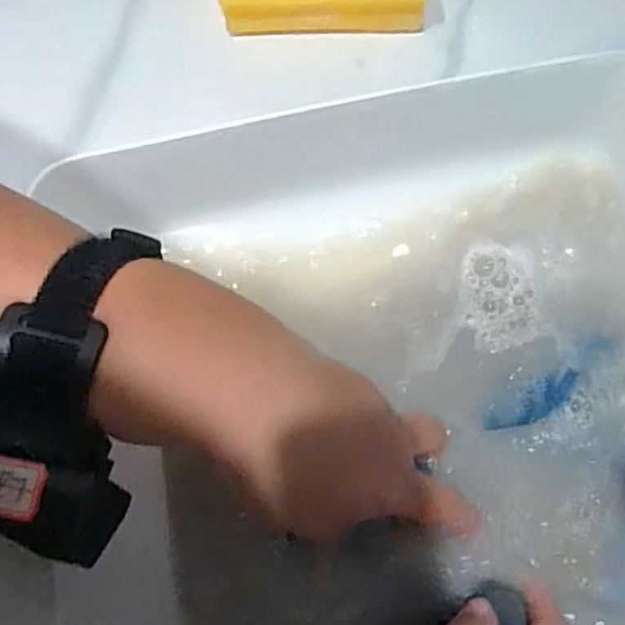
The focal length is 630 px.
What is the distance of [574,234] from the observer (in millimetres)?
366

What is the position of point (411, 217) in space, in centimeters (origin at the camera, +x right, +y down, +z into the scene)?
(5.9, -5.7, 37.2)

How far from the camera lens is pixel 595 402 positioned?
1.097 feet

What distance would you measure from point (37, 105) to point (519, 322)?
0.28 m

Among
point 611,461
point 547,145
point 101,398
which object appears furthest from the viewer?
point 547,145

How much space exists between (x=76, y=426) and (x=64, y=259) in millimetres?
61

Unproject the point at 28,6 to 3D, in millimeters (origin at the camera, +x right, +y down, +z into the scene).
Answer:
(-156, -169, 355)

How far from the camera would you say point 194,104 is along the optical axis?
0.33 metres

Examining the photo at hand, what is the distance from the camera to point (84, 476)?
9.12 inches

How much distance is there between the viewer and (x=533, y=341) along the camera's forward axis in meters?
0.35

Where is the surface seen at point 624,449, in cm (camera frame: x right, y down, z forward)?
(16.4, 7.2, 32.3)

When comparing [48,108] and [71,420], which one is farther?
[48,108]

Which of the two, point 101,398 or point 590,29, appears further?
point 590,29

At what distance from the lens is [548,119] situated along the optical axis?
1.164 feet

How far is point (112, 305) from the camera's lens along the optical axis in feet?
0.76

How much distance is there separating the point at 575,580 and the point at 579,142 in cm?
24.1

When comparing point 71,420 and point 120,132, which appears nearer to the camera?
point 71,420

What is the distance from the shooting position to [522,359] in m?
0.35

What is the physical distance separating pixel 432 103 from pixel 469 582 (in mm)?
247

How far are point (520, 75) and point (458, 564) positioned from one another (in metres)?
0.26

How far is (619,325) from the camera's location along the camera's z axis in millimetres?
351

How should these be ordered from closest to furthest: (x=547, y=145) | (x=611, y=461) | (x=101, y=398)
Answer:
(x=101, y=398) < (x=611, y=461) < (x=547, y=145)

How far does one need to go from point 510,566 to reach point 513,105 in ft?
0.81
